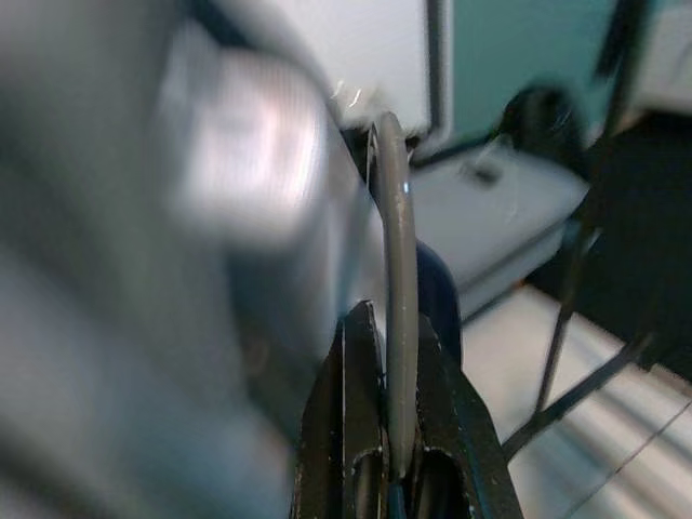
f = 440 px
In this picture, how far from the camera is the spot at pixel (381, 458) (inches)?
2.6 in.
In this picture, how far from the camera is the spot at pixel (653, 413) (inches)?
32.7 in.
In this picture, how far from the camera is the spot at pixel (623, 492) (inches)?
30.6 in.
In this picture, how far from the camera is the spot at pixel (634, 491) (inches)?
30.5 in.
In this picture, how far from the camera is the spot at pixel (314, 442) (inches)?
2.6 in.
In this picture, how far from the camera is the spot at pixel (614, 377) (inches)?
34.2 in.
